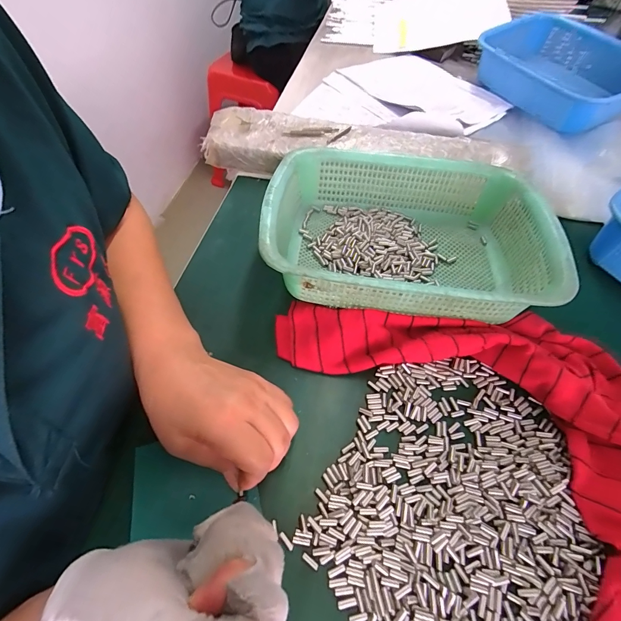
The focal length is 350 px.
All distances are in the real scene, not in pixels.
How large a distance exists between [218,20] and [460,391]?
5.192 ft

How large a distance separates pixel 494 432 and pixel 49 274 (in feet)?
1.164

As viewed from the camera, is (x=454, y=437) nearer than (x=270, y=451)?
No

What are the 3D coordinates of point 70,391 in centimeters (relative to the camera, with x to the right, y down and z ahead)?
(-13.4, 4.5, 19.3)

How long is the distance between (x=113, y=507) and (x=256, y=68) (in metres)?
1.441

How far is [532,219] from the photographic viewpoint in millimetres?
379

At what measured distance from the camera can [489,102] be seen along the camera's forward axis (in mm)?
668

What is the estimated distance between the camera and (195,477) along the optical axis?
27.8 centimetres

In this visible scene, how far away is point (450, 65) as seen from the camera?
31.45 inches

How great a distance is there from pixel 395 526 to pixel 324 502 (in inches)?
2.21

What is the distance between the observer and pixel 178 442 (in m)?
0.248

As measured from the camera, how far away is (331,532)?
0.849ft

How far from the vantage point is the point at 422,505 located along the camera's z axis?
0.900 feet

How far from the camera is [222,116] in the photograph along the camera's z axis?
524mm

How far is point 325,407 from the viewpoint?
12.62 inches

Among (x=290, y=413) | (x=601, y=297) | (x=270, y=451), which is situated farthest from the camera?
(x=601, y=297)

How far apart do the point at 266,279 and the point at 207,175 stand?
4.841 ft

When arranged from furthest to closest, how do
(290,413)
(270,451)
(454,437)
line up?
(454,437) > (290,413) > (270,451)

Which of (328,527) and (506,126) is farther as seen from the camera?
(506,126)

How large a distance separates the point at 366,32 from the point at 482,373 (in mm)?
929

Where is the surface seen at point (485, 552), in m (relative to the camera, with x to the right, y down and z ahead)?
(0.130, 0.180, 0.257)

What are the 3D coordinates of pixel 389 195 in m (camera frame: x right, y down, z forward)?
(0.104, -0.151, 0.454)

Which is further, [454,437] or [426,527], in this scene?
[454,437]
